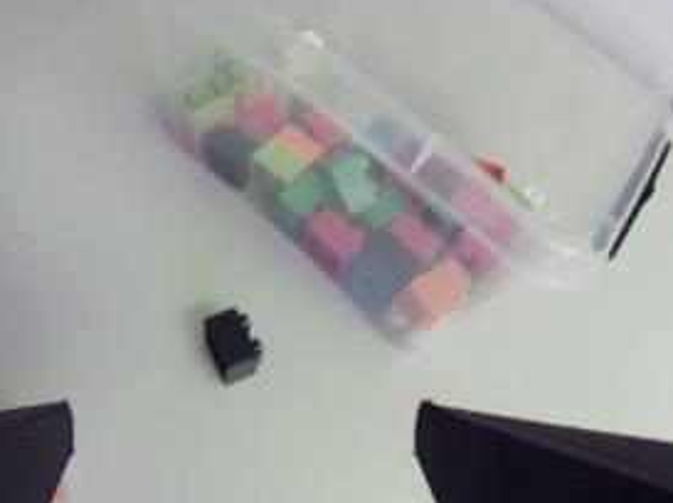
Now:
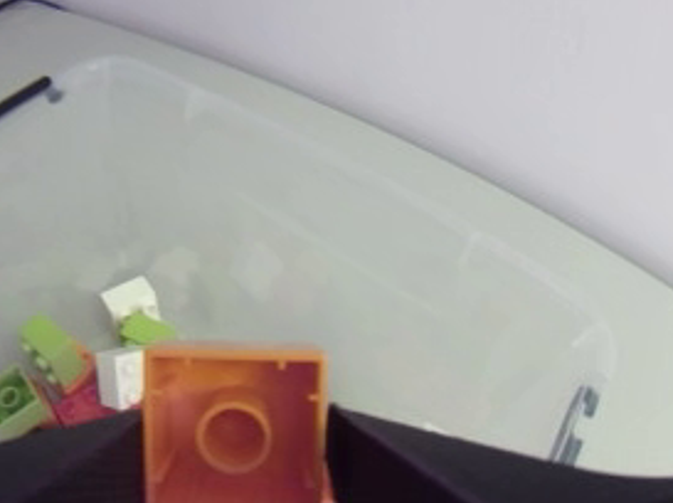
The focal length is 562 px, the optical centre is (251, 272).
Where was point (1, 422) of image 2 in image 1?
[196, 110]
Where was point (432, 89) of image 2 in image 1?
out of view
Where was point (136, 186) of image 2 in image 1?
out of view
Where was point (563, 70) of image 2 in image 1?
out of view
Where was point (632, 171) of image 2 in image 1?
out of view
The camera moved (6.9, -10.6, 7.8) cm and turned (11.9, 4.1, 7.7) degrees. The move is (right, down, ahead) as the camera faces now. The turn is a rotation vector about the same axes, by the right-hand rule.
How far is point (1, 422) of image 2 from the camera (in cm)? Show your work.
In image 1: (196, 110)
Lens distortion: too large to triangulate
Estimated depth ≈ 27.8 cm
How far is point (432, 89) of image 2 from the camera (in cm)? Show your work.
In image 1: out of view, so can't triangulate
Estimated depth ≈ 48.9 cm
